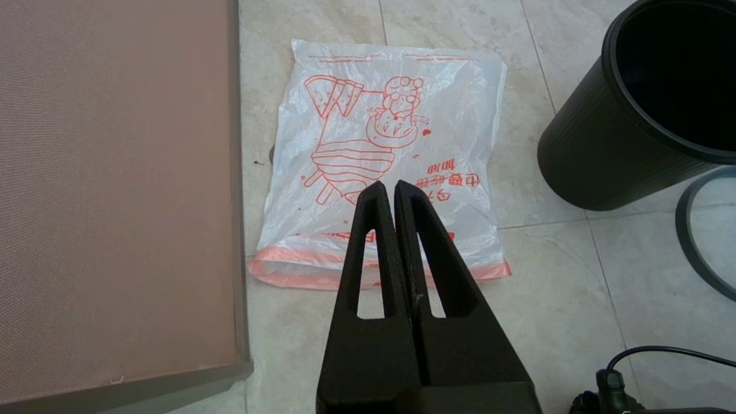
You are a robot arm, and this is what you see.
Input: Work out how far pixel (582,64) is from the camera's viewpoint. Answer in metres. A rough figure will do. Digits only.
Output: 0.86
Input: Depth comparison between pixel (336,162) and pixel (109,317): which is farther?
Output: pixel (336,162)
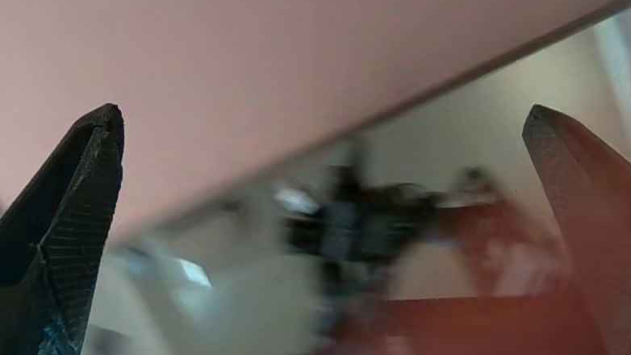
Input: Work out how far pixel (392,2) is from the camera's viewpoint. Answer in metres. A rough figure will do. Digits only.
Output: 0.89
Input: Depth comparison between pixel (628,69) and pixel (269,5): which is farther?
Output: pixel (628,69)
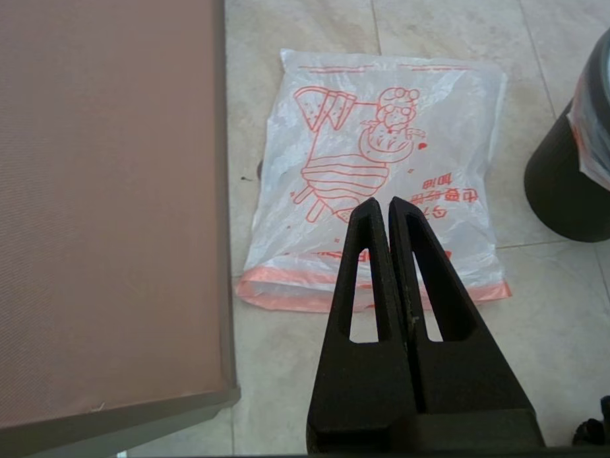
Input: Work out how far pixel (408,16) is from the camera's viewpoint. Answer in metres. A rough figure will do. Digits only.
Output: 0.87
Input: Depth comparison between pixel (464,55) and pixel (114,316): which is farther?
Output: pixel (464,55)
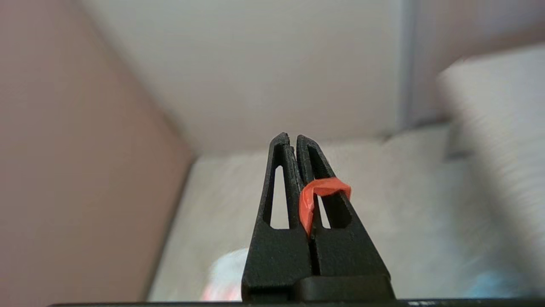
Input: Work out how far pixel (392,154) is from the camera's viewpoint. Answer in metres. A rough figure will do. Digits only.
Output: 1.10
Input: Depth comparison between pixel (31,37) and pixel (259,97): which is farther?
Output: pixel (259,97)
